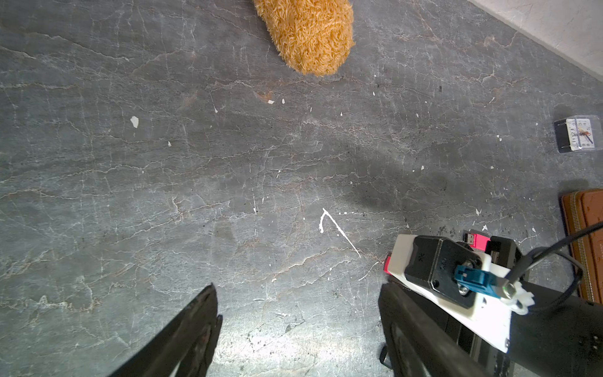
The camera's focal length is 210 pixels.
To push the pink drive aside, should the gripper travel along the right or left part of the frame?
Right
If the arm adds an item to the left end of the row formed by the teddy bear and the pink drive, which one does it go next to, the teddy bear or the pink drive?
The teddy bear
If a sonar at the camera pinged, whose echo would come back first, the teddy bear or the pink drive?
The teddy bear
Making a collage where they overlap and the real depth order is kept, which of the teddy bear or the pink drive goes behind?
The pink drive
